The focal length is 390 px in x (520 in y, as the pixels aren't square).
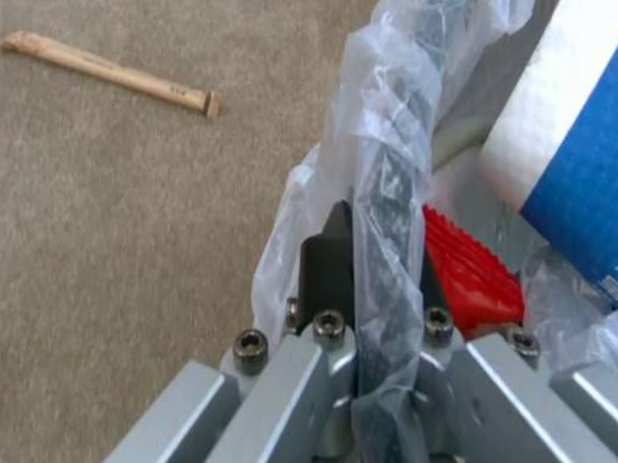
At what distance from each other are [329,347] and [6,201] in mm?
441

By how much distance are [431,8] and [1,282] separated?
16.68 inches

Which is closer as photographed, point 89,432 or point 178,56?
point 89,432

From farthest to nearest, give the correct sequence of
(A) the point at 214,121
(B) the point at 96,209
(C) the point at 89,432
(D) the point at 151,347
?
(A) the point at 214,121 → (B) the point at 96,209 → (D) the point at 151,347 → (C) the point at 89,432

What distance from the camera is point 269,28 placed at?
57.3cm

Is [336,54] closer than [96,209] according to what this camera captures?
No

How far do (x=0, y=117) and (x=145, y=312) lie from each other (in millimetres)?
244

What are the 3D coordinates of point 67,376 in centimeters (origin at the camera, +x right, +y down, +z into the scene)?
(-21.6, 9.8, 35.3)

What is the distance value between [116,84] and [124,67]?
0.02 metres

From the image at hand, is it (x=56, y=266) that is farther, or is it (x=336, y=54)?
(x=336, y=54)

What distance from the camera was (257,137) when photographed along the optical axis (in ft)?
1.61

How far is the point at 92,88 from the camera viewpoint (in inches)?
18.72

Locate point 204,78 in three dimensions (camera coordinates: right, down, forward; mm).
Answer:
(-136, -151, 514)

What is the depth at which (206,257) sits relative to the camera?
41.9 cm

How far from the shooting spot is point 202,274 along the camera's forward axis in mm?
411

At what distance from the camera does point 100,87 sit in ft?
1.57

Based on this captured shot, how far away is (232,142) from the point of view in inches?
18.98

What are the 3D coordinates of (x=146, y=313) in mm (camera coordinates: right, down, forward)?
(-159, 60, 386)

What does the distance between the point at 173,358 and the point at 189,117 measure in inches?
8.90

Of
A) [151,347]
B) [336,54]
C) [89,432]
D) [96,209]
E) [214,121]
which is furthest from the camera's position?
[336,54]

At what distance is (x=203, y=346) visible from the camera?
38.4cm

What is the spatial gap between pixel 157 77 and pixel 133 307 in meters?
0.23

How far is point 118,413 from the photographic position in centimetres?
34.9
